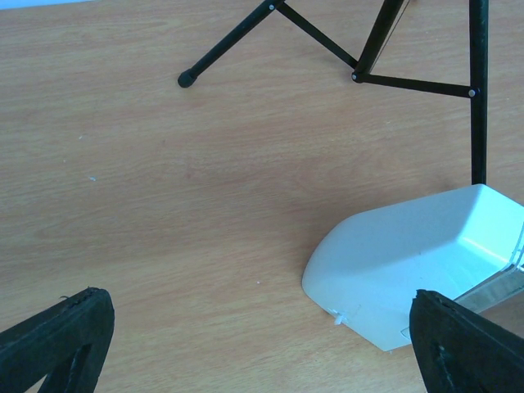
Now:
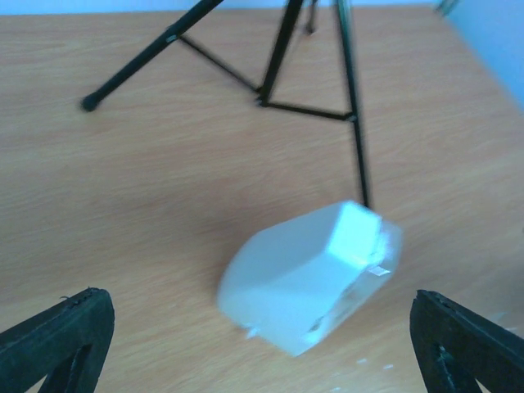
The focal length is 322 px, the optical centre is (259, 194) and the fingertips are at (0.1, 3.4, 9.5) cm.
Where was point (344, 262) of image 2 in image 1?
[477, 257]
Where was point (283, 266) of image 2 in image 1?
[391, 254]
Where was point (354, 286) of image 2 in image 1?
[483, 287]
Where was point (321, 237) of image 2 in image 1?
[448, 225]
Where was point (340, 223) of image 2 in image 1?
[475, 210]
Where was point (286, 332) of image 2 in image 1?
[380, 324]
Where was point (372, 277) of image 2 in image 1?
[511, 278]
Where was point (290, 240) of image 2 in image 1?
[400, 226]
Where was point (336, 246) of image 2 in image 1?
[469, 237]
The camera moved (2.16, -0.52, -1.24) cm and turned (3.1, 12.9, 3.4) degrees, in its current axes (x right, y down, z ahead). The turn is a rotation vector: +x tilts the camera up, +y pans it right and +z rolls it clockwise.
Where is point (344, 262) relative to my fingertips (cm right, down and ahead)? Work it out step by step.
In image 1: (477, 257)
Lens distortion: small
Corrected for the turn = (477, 257) rotated by (-3.1, -12.9, -3.4) degrees = (389, 257)
Shift in x = 389 − 344 = 45 px
Pixels from centre = 389 − 259 = 130 px
Depth = (focal length × move right − pixels from centre × move ahead) ÷ shift = (322 × 2.16 − 130 × (-1.24)) ÷ 45 = (695.52 − (-161.2)) ÷ 45 = 856.72 ÷ 45 = 19.0 cm
Right of the camera = (x − centre x) × depth ÷ focal length = (344 − 259) × 19.0 ÷ 322 = 5.0 cm
Down from the camera = (y − centre y) × depth ÷ focal length = (262 − 194) × 19.0 ÷ 322 = 4.0 cm
Offset = (right, down, depth) − fingertips = (5.0, 4.0, 19.0) − (0.1, 3.4, 9.5) = (4.9, 0.6, 9.5) cm
Would the fingertips close on that exact spot? no
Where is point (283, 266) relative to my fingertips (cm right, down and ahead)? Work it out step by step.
In image 1: (391, 254)
Lens distortion: small
Corrected for the turn = (391, 254) rotated by (-3.1, -12.9, -3.4) degrees = (317, 262)
Shift in x = 317 − 283 = 34 px
Pixels from centre = 317 − 259 = 58 px
Depth = (focal length × move right − pixels from centre × move ahead) ÷ shift = (322 × 2.16 − 58 × (-1.24)) ÷ 34 = (695.52 − (-71.92)) ÷ 34 = 767.44 ÷ 34 = 22.6 cm
Right of the camera = (x − centre x) × depth ÷ focal length = (283 − 259) × 22.6 ÷ 322 = 1.7 cm
Down from the camera = (y − centre y) × depth ÷ focal length = (266 − 194) × 22.6 ÷ 322 = 5.1 cm
Offset = (right, down, depth) − fingertips = (1.7, 5.1, 22.6) − (0.1, 3.4, 9.5) = (1.6, 1.7, 13.1) cm
Would the fingertips close on that exact spot? no
